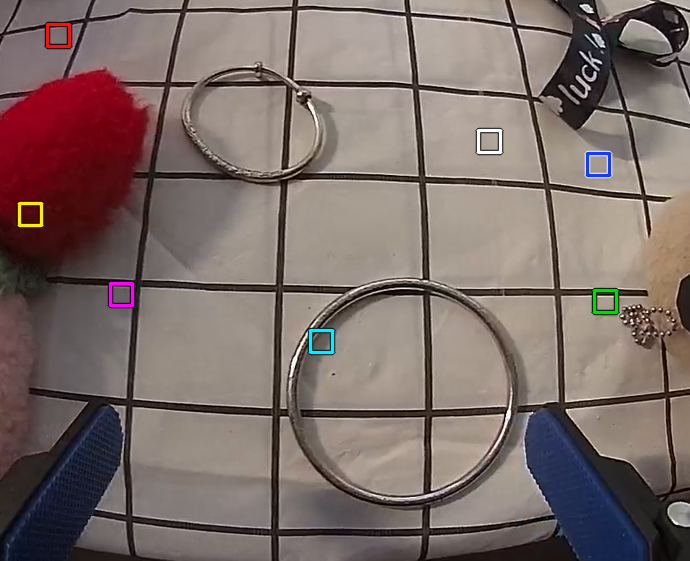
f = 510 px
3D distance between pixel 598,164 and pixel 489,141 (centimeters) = 5
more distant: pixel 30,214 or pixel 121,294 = pixel 121,294
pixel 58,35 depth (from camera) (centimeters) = 18
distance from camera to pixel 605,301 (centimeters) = 16
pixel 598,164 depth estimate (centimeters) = 18
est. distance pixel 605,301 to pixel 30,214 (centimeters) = 19
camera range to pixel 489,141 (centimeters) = 18
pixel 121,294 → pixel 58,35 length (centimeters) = 13
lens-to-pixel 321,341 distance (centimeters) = 16
